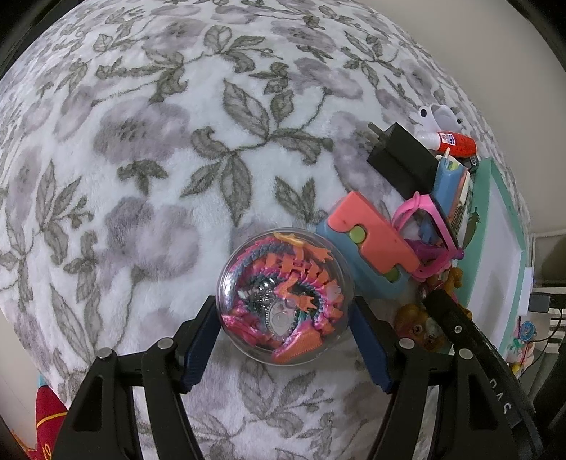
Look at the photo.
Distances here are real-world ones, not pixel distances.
(1) what is distance between pixel (340, 382) and pixel (383, 295)
Solution: 7.3 centimeters
(2) How far apart, point to point, are pixel (305, 407) and pixel (181, 150)?
Solution: 19.7 centimeters
(3) Which is the closer of the two, pixel (114, 290) or pixel (181, 150)?
Solution: pixel (114, 290)
(4) If I'm looking through this camera, how far away is pixel (383, 295)?
Solution: 12.8 centimeters
(5) How far is pixel (261, 424) from where the picture was taken?
Solution: 11.1 centimeters
(6) Estimate the true distance between pixel (114, 290) and pixel (270, 150).
Solution: 13.5 centimeters
(7) depth of pixel (305, 407)
Solution: 12.1 centimeters
